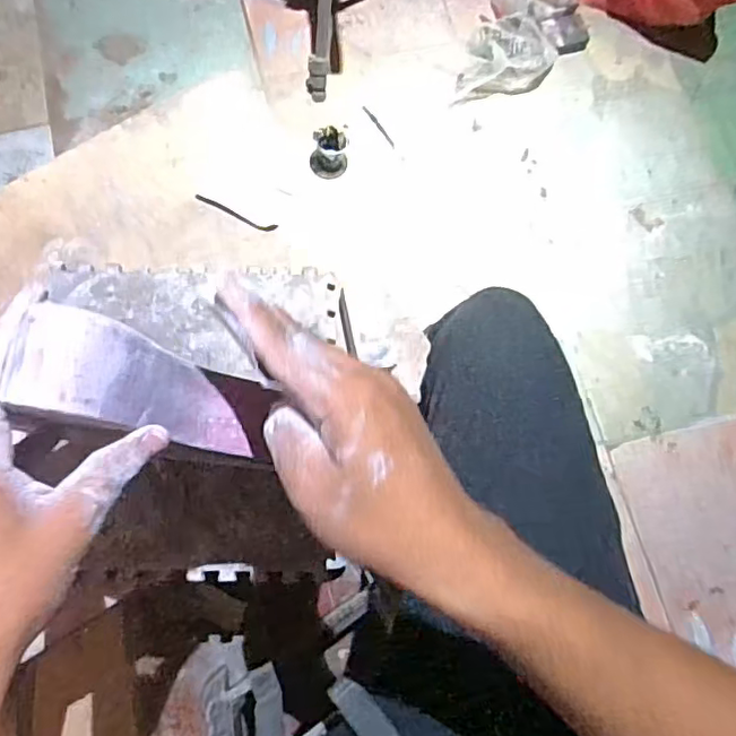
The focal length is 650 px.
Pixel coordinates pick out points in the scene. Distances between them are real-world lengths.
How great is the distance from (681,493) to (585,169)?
58.0cm

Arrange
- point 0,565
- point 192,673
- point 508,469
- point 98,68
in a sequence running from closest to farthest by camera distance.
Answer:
1. point 0,565
2. point 508,469
3. point 192,673
4. point 98,68

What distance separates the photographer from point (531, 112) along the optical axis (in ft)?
3.961

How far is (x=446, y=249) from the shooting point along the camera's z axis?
3.864 ft

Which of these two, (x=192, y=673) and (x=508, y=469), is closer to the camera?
(x=508, y=469)

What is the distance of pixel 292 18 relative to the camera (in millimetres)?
1199

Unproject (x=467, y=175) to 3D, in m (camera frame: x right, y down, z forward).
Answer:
(0.180, -0.355, 1.179)

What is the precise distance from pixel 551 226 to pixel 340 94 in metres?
0.457

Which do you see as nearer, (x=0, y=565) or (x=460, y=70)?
(x=0, y=565)

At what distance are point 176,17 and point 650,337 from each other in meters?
1.050

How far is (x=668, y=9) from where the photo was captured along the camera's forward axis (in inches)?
45.52

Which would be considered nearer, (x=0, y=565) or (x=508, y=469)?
(x=0, y=565)

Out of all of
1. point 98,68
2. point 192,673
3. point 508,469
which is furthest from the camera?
point 98,68

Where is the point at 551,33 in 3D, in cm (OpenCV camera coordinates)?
(34.1, -63.0, 119.6)

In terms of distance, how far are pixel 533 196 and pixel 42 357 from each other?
1.076m

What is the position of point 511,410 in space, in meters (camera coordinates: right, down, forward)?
(0.119, 0.034, 0.572)

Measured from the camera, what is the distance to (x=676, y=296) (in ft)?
3.856

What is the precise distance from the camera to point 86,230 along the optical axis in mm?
662

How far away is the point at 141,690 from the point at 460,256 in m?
0.861

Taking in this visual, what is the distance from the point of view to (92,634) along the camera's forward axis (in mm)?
959

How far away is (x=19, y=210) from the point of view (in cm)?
65.8

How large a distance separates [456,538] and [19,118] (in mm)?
1174

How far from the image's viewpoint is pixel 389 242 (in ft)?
3.851
